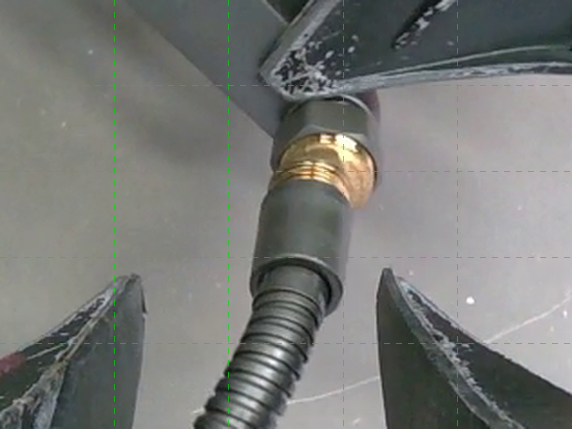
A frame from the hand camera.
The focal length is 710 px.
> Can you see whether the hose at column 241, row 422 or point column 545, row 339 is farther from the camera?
point column 545, row 339
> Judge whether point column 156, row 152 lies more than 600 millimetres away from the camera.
no
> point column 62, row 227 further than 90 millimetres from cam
yes
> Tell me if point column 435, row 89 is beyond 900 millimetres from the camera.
no
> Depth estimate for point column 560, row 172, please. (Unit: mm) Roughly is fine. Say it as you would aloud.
four hundred sixty-nine millimetres
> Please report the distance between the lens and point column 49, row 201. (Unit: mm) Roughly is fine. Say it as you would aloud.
two hundred twenty-six millimetres
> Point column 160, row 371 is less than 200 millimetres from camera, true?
no
